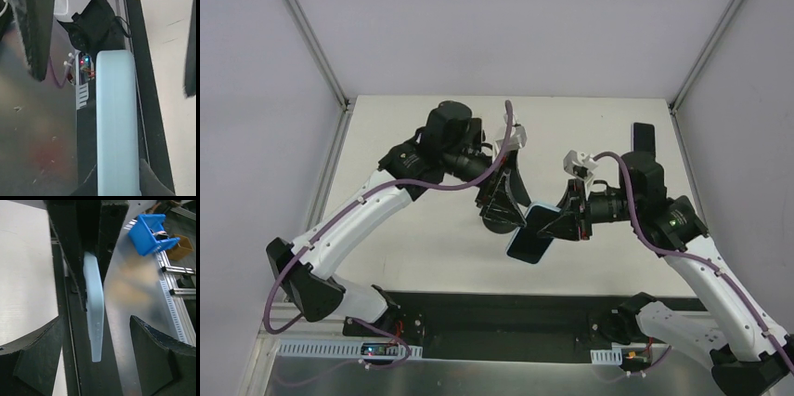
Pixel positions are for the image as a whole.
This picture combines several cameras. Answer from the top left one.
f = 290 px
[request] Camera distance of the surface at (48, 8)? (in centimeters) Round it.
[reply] 12cm
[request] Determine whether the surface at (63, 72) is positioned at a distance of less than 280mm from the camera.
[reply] no
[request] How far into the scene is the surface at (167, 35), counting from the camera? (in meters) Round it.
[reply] 0.57m
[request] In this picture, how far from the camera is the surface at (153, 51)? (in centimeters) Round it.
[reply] 57cm
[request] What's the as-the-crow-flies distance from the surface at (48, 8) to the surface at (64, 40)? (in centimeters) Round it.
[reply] 61cm
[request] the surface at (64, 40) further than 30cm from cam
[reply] yes
